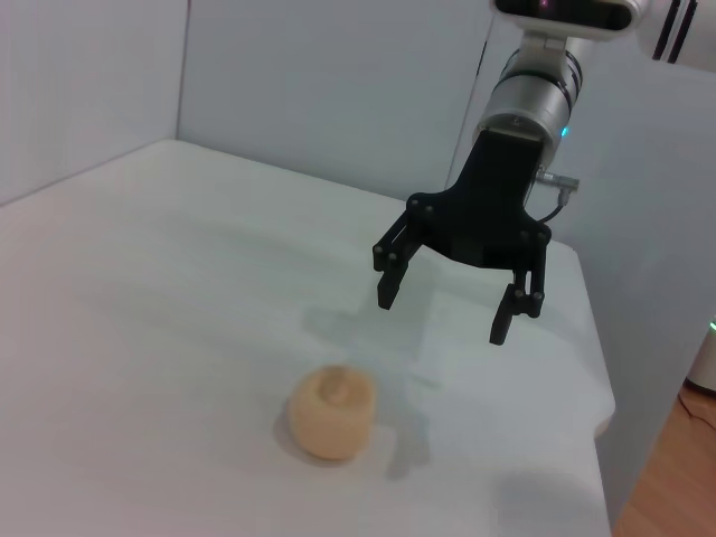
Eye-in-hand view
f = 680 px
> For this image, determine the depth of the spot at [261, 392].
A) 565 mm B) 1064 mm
A)
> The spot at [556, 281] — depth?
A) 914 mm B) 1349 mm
A)
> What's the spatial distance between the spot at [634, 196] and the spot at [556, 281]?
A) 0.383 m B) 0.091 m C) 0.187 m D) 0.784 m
C)
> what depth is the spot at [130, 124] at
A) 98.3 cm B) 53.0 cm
A)
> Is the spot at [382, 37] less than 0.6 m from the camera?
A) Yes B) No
B)
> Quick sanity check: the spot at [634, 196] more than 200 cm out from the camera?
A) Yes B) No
B)
